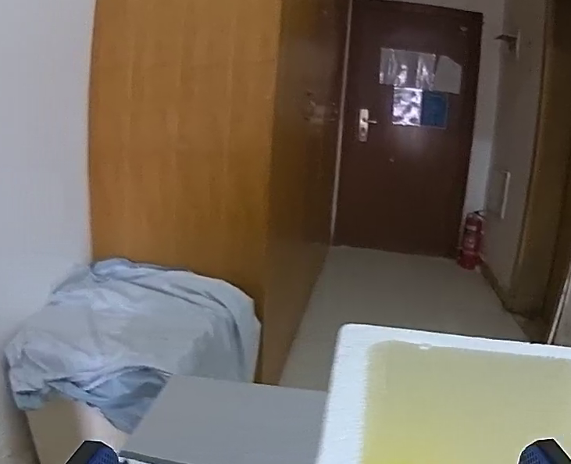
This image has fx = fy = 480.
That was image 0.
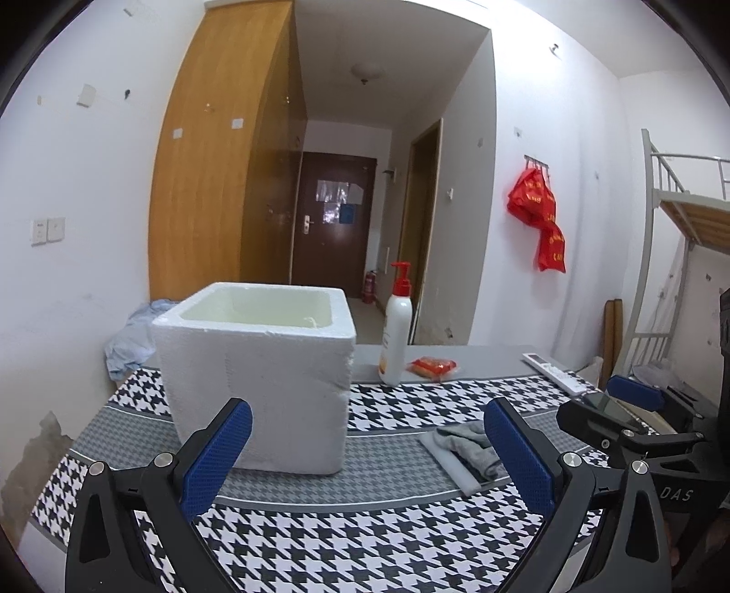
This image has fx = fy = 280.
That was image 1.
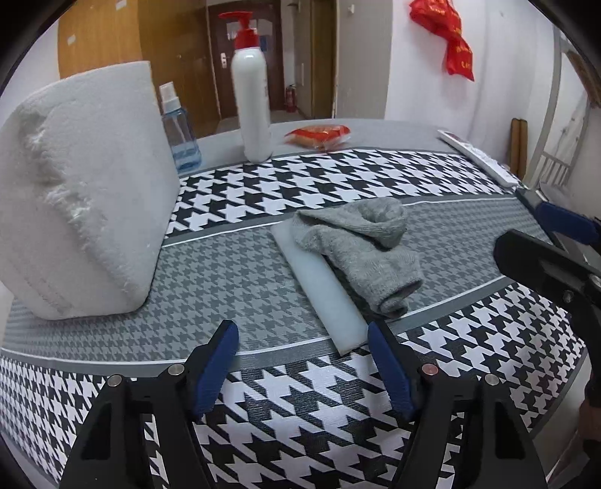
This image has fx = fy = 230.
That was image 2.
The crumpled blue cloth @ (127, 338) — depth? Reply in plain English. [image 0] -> Looks like 110 cm.
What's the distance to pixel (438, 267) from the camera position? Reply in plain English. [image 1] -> Around 199 cm.
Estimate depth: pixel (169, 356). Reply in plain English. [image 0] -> About 104 cm.
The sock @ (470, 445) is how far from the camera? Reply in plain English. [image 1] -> Its depth is about 29 cm.
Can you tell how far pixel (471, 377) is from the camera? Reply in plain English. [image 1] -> Depth: 51 cm.
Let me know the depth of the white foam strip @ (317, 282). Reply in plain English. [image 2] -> Its depth is about 14 cm.
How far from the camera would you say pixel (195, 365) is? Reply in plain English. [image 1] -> 20 cm, roughly.
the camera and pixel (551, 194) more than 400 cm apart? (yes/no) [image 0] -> No.
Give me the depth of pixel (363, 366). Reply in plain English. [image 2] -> That's 12 cm.
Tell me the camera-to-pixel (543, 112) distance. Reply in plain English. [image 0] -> Pixel (543, 112) sits about 242 cm away.
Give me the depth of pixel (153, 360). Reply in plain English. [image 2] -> 11 cm from the camera.
